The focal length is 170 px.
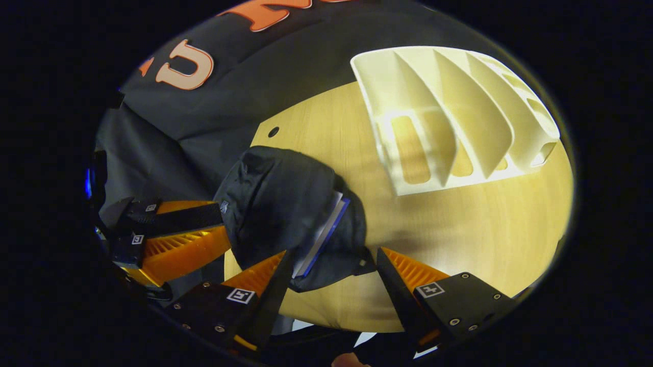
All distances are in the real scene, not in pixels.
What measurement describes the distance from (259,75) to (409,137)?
20.30 inches

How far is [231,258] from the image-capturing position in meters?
0.410

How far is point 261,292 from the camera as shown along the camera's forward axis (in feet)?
0.247

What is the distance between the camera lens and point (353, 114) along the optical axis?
0.383 metres

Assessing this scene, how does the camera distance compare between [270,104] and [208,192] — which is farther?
[208,192]

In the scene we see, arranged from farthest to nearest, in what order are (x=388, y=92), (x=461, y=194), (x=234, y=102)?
(x=234, y=102)
(x=388, y=92)
(x=461, y=194)

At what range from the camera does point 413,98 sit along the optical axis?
0.843 feet

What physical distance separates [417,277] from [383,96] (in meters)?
0.337

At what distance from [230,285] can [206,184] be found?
2.609ft

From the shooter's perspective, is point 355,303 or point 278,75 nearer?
point 355,303

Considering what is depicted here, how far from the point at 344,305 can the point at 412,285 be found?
0.202 meters

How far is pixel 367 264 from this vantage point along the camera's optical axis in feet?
0.702

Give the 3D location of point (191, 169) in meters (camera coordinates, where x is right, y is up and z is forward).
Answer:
(-0.655, 0.103, 0.577)

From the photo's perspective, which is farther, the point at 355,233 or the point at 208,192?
the point at 208,192

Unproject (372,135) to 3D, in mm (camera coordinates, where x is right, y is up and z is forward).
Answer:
(95, 128, 323)

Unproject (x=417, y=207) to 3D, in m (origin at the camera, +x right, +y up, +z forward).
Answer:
(0.134, -0.032, 0.216)

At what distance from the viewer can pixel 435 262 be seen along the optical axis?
0.168m

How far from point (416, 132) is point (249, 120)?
0.693 m

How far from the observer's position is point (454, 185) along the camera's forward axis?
191mm

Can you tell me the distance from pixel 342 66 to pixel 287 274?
0.591 metres

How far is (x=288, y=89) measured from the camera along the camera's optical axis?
48.2cm

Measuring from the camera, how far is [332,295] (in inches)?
8.81

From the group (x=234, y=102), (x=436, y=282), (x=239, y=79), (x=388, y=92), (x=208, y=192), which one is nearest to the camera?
(x=436, y=282)
